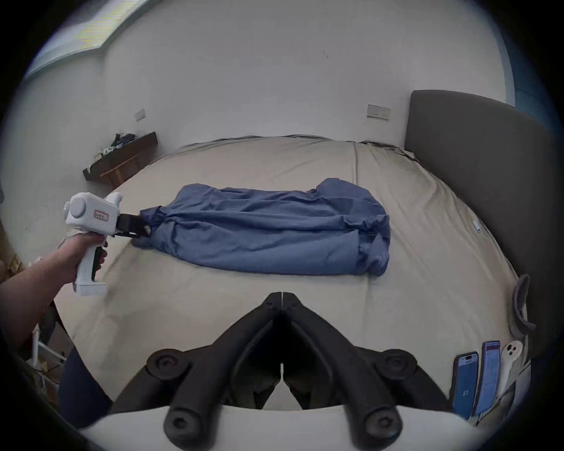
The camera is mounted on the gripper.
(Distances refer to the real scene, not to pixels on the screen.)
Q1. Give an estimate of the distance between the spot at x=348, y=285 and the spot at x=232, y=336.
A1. About 235 millimeters.

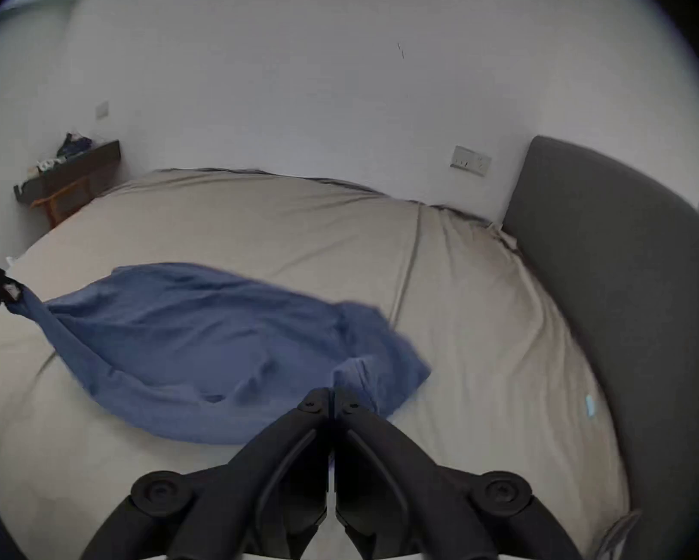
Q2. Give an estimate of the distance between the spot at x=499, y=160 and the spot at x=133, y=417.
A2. About 1381 millimeters.

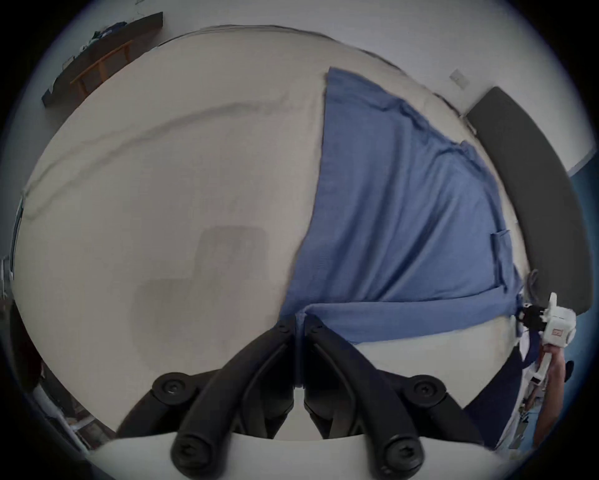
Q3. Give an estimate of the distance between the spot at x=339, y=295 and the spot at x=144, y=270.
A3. About 171 millimeters.

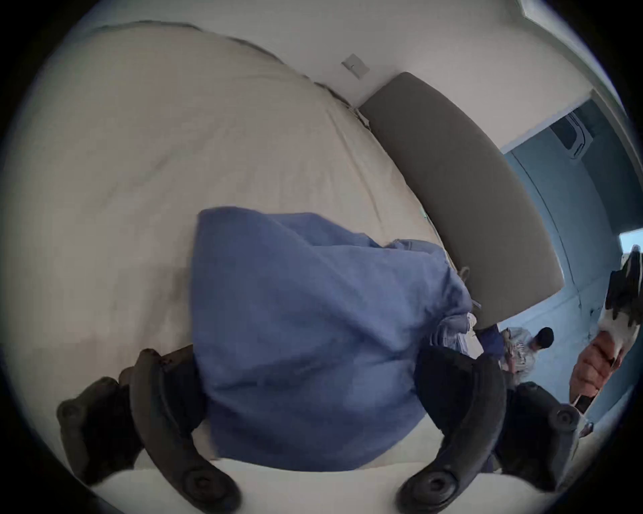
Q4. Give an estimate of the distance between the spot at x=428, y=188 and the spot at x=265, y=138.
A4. About 820 millimeters.

